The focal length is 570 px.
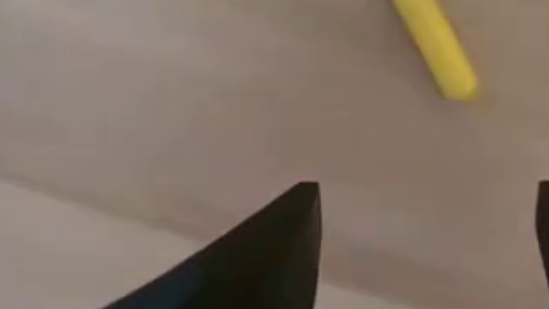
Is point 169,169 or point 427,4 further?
point 169,169

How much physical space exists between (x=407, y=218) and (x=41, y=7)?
11.1 centimetres

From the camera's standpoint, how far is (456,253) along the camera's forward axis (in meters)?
0.157

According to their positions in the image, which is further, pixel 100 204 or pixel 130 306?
pixel 100 204

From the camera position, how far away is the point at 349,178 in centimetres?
15.6

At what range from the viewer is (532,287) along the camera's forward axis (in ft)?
0.512

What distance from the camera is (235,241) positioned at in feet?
0.272

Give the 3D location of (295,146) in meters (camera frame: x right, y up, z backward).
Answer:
(0.006, 0.002, -0.156)

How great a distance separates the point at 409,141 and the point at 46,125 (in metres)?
0.097

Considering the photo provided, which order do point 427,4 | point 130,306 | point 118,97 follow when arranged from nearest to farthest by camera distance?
point 130,306
point 427,4
point 118,97

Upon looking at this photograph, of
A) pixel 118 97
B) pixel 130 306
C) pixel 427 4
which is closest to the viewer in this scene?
pixel 130 306

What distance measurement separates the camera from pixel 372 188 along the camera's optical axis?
155 millimetres

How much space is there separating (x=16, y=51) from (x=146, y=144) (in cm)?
4.1

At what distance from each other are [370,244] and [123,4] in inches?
3.61

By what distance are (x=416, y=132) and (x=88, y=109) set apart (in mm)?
88

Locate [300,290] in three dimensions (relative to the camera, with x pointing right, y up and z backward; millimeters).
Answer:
(5, -21, -92)

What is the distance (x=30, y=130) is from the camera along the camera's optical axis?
165mm

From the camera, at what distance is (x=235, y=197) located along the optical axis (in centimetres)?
16.1

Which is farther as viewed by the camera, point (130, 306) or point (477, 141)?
point (477, 141)

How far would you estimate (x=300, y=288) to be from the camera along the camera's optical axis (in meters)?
0.092

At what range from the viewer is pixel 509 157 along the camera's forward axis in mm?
148

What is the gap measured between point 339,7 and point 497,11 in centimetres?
4.1

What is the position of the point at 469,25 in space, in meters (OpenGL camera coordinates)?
(0.051, 0.034, -0.141)
